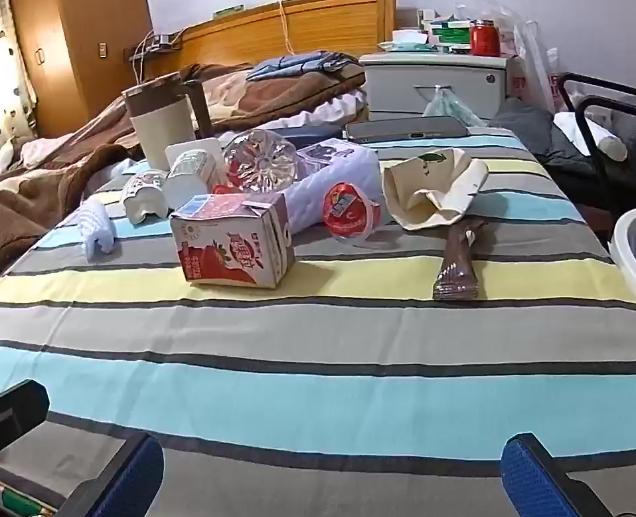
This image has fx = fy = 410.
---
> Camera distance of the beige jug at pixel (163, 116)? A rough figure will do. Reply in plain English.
Depth: 0.50 m.
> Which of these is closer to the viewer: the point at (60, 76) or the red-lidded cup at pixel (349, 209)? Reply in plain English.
The red-lidded cup at pixel (349, 209) is the nearer one.
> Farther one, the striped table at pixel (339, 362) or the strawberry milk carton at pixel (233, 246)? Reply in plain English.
I'd go with the strawberry milk carton.
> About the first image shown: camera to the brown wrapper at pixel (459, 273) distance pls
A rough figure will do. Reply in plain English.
0.23 m or so.
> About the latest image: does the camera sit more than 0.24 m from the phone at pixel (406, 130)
Yes.
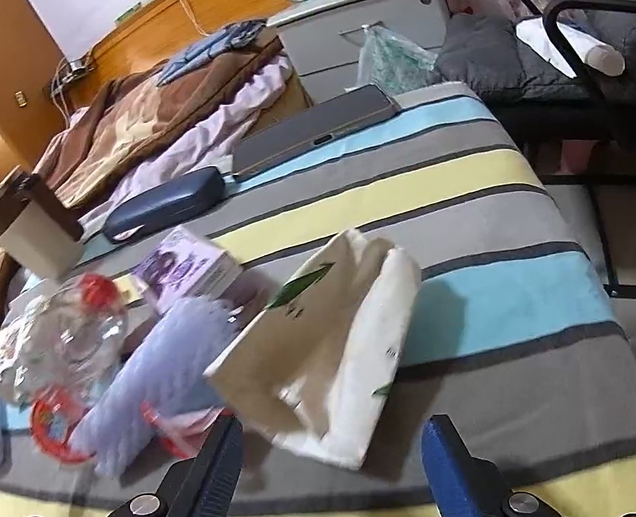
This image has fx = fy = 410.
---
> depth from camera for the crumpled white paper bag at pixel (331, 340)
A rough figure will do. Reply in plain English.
Somewhere near 0.16 m.
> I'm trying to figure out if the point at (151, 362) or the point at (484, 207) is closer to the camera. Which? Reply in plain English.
The point at (151, 362), it seems.
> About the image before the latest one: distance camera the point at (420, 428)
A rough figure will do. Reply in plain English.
0.15 m or so.
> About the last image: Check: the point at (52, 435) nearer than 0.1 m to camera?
No.
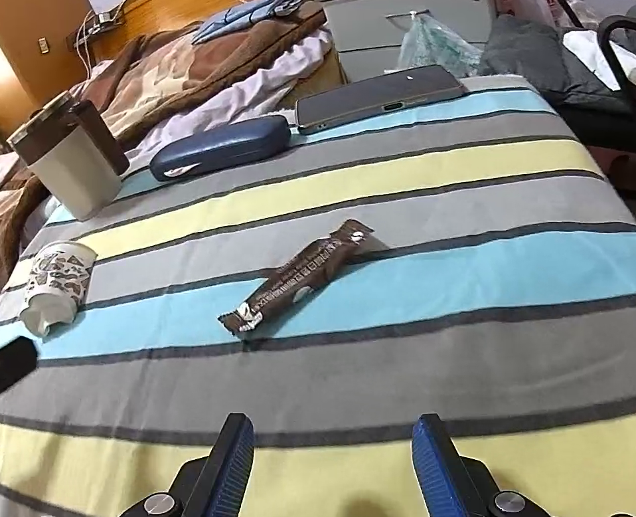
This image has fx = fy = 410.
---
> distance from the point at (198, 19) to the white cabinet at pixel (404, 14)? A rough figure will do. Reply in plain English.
Approximately 0.96 m.
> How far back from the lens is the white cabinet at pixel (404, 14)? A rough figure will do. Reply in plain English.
Approximately 0.76 m.
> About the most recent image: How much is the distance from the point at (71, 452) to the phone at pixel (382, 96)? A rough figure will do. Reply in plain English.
About 0.37 m.
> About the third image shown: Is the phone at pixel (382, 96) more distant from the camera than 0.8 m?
No.
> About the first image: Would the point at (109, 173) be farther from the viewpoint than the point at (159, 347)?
Yes.
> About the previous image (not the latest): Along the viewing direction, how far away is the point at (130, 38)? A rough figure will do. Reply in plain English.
Looks like 1.40 m.
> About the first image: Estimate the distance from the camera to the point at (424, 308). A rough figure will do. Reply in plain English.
Maybe 0.22 m.
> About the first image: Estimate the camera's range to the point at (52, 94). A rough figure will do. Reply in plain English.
Approximately 1.84 m.
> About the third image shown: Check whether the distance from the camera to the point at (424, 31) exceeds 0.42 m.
Yes.
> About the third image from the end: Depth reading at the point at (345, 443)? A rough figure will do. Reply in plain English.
The depth is 0.15 m.
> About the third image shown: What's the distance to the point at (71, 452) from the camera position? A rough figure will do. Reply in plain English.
Approximately 0.18 m.
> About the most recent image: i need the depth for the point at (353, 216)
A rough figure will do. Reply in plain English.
I'd estimate 0.25 m.
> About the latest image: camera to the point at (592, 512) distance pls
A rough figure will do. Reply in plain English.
Roughly 0.10 m from the viewpoint.
